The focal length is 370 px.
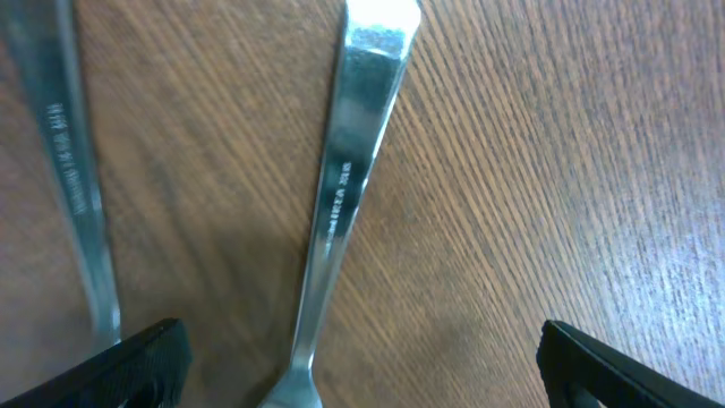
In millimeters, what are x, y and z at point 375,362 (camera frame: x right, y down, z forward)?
(6, 60, 137)

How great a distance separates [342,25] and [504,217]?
74 millimetres

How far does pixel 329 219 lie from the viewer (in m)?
0.114

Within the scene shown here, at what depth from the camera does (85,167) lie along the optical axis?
0.106 m

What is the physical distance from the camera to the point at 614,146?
0.356ft

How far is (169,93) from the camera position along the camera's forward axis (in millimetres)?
100

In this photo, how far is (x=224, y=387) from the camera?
0.460 ft

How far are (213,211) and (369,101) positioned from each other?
0.058 m

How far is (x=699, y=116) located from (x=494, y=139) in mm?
60

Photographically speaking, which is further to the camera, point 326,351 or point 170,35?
point 326,351

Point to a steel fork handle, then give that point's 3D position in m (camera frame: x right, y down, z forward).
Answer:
(344, 170), at (-0.004, -0.009, 0.109)

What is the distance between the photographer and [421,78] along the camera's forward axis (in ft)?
0.329

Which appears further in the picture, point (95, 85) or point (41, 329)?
point (41, 329)

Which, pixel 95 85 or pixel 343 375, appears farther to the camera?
pixel 343 375

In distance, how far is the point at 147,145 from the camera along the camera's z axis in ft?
0.345

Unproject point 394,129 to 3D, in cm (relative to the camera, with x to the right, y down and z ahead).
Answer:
(1.0, -2.1, 10.5)

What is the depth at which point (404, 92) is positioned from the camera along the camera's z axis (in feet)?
0.333
